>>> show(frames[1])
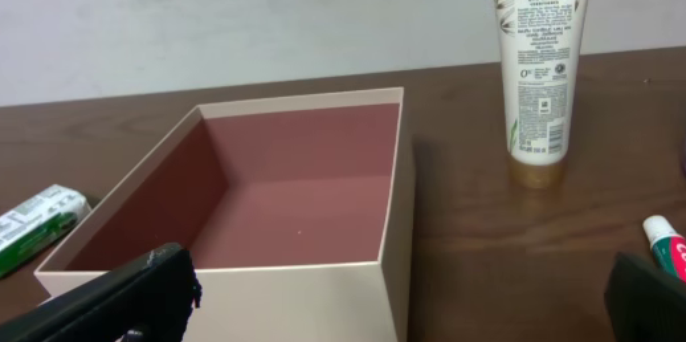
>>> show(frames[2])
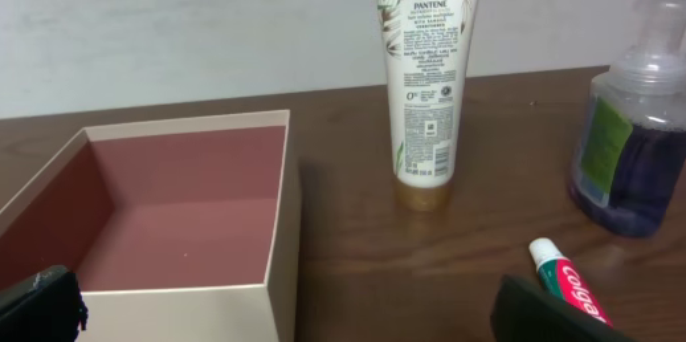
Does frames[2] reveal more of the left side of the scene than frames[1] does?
no
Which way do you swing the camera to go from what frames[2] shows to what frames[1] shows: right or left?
left
